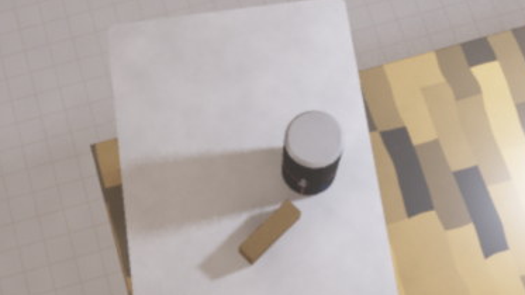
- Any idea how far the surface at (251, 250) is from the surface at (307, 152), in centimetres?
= 14.0
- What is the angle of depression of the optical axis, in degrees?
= 72
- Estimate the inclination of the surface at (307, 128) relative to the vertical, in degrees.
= 90
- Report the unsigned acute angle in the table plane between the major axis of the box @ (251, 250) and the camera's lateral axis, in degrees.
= 45
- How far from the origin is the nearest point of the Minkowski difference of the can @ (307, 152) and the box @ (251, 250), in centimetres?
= 1.9
